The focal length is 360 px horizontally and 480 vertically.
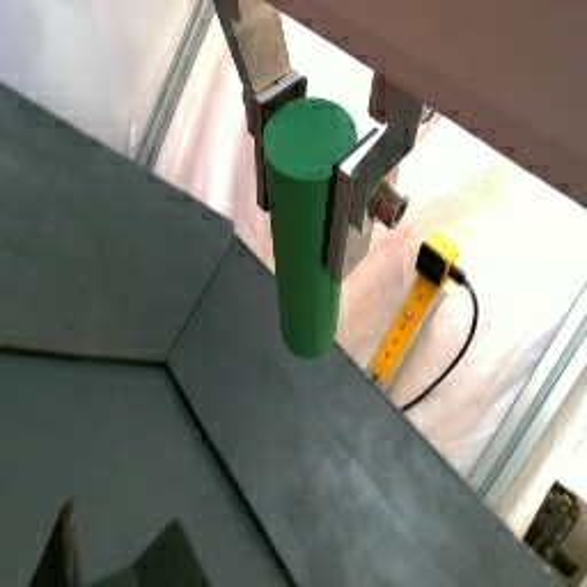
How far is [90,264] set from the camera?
42.7 cm

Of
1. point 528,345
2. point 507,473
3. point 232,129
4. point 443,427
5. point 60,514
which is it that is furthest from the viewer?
point 232,129

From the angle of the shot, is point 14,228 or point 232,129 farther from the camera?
point 232,129

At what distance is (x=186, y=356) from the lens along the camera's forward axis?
0.51 meters

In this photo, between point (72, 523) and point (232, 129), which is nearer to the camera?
point (72, 523)

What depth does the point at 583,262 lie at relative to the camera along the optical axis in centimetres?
46.4

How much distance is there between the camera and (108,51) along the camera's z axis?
0.85 metres

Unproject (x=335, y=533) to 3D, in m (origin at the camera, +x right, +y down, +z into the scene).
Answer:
(0.053, 0.191, 0.383)

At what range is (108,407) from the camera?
0.39 metres

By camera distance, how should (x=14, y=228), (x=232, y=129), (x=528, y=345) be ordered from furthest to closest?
1. (x=232, y=129)
2. (x=528, y=345)
3. (x=14, y=228)

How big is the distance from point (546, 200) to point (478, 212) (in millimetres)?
86

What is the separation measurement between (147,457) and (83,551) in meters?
0.11

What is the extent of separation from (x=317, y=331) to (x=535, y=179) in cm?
49.8

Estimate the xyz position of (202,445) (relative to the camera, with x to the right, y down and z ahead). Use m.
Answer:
(-0.103, 0.138, 0.441)

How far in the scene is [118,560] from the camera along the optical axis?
10.94 inches

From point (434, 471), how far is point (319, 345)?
319mm

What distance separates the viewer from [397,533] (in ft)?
1.25

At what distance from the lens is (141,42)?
884mm

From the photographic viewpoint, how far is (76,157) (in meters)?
0.43

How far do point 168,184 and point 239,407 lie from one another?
0.27m

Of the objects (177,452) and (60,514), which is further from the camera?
(177,452)

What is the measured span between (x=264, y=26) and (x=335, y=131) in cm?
3.5

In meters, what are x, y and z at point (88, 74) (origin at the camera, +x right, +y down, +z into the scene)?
(-0.470, -0.394, 0.842)
